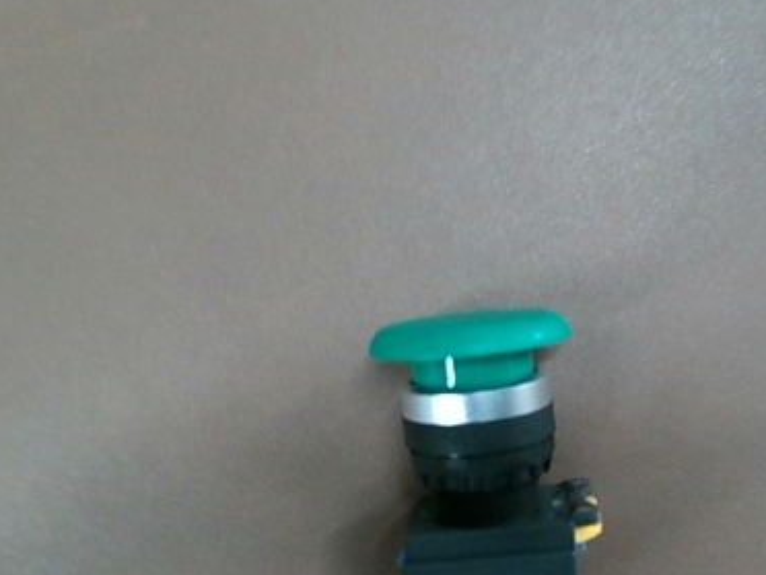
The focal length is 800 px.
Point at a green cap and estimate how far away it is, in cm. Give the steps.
Pixel: (460, 353)
Edges: (373, 357), (546, 346)
Apparent size = √((546 - 373)² + (357 - 346)²) = 173 px
Physical size ≈ 3.2 cm
Distance = focal length × physical size / apparent size = 800 × 3.2 / 173 = 14.8 cm
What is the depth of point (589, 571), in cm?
17.4
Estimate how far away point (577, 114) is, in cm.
16.7
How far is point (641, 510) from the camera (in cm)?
17.2
